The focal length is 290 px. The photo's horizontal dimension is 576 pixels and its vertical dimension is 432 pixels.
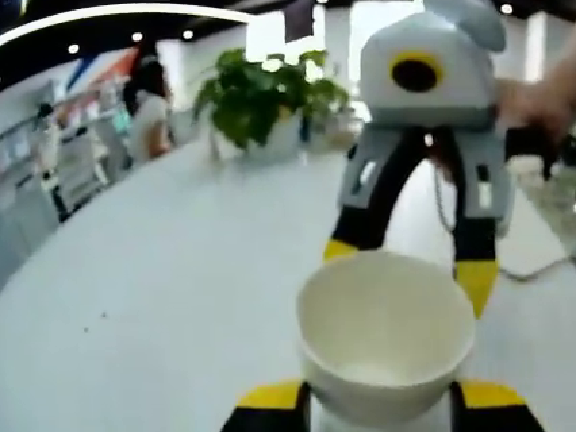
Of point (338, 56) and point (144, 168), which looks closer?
point (144, 168)

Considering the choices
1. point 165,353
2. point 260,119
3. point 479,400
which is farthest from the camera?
point 260,119

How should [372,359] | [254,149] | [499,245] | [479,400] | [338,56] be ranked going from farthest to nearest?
1. [338,56]
2. [254,149]
3. [499,245]
4. [372,359]
5. [479,400]

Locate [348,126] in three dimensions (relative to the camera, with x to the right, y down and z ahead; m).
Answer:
(0.146, -0.240, 0.726)

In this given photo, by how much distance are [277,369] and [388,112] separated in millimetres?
201

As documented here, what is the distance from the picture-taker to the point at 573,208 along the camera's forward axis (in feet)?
5.40

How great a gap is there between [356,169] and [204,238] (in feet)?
0.98

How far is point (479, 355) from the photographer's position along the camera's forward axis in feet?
0.56

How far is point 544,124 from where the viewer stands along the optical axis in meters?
0.14

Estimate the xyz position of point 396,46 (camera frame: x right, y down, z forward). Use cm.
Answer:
(4.7, -8.8, 12.0)

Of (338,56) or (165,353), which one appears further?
(338,56)

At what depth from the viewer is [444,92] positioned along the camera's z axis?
12.6 centimetres

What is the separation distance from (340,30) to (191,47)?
2899 mm

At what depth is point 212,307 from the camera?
284 mm

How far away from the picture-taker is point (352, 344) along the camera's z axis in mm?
128

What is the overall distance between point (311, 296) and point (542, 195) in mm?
2951

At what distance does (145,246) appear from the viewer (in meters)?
0.44

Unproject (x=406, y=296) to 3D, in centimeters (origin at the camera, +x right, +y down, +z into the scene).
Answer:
(5.8, 4.0, 13.0)

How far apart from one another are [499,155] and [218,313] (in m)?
0.27

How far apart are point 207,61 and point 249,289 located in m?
5.98

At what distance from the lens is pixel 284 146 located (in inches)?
28.40

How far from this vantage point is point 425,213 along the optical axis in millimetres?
387
